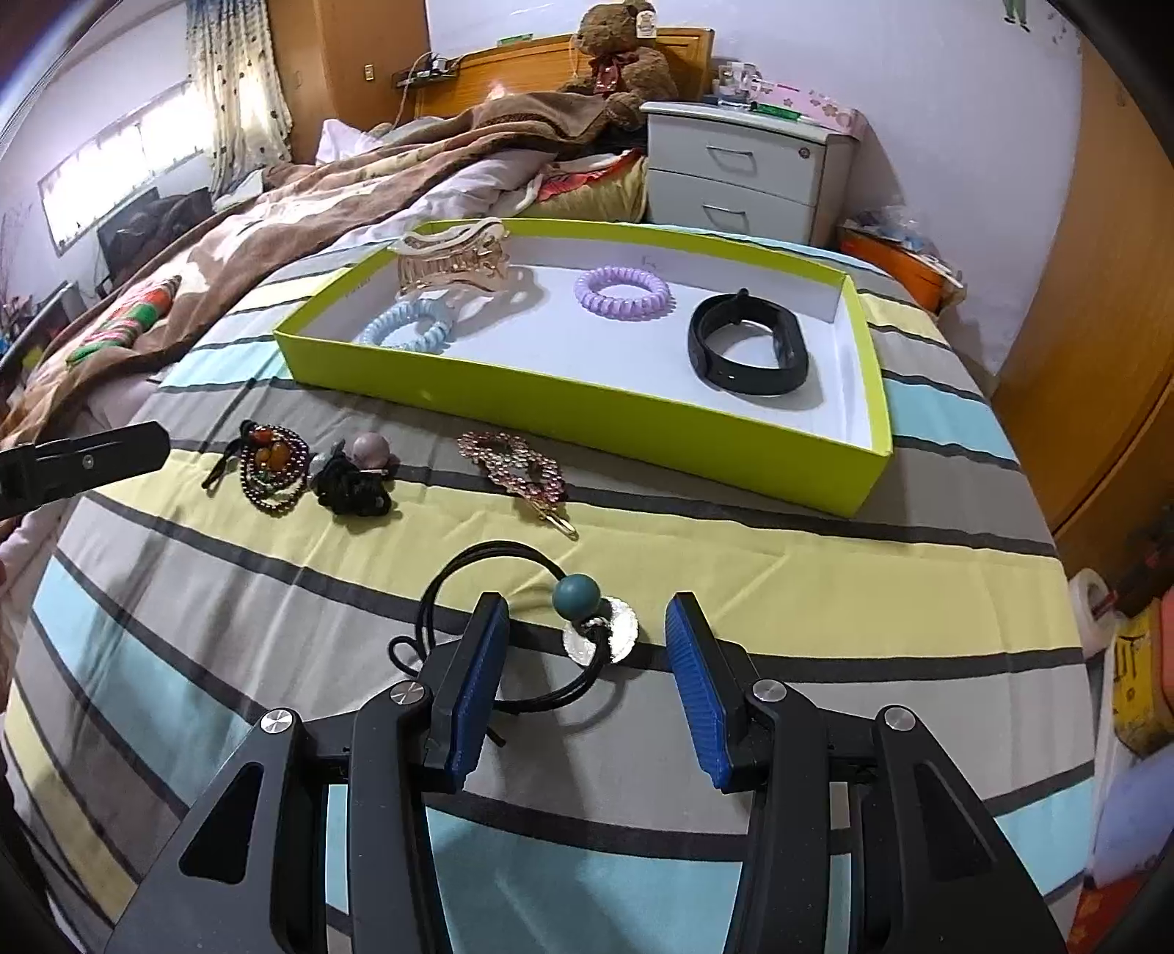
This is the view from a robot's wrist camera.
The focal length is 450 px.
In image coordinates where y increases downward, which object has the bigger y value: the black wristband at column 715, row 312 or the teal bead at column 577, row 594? the teal bead
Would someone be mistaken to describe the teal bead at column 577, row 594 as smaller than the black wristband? no
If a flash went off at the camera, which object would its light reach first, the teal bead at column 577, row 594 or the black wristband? the teal bead
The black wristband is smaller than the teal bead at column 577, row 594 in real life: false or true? false
